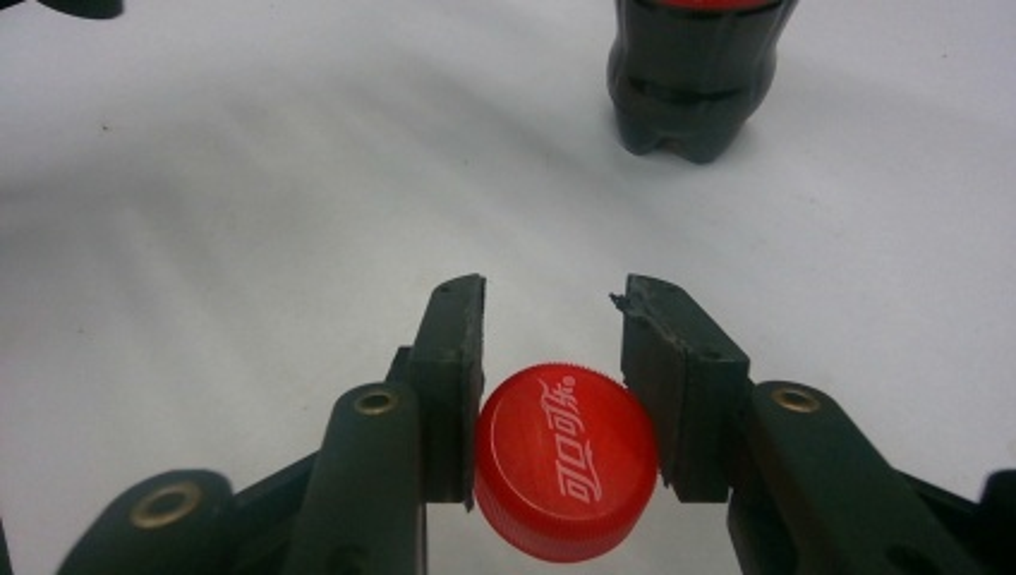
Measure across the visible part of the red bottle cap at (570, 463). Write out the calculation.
Real size ≈ 2.8 cm
Edges: (478, 463), (657, 463)
Size in pixels = 657 - 478 = 179 px
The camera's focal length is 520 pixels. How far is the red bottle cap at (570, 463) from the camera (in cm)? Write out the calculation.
Distance = focal length * real size / size in pixels = 520 * 2.8 / 179 = 8.1 cm
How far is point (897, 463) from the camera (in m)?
0.139
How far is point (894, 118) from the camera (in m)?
0.212
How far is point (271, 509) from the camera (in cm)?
6.3
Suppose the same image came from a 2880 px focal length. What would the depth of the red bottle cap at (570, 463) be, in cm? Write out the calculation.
Distance = focal length * real size / size in pixels = 2880 * 2.8 / 179 = 45.1 cm
